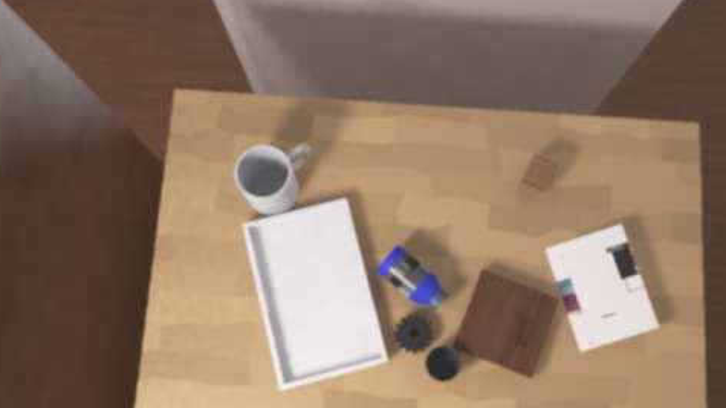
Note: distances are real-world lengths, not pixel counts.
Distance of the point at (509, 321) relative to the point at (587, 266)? Roughly 13.9 cm
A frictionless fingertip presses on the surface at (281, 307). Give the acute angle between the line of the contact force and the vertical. Roughly 0 degrees
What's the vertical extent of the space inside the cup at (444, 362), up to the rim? Roughly 3.4 cm
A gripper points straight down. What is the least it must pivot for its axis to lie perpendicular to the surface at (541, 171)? Roughly 1 degree
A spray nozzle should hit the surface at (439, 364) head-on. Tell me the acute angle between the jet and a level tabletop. Roughly 90 degrees
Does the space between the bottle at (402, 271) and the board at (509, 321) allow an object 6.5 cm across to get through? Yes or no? No
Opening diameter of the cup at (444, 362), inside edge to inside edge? Roughly 4.6 cm
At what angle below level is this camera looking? Roughly 78 degrees
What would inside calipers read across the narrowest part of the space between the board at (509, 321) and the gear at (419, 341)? Roughly 2.9 cm
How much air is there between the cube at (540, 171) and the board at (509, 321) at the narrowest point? Roughly 14.1 cm
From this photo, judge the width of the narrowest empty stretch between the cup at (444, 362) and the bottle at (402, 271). Roughly 4.7 cm
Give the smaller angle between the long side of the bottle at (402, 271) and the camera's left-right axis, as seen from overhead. Roughly 41 degrees
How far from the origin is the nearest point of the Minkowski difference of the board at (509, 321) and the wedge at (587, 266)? Roughly 0.8 cm
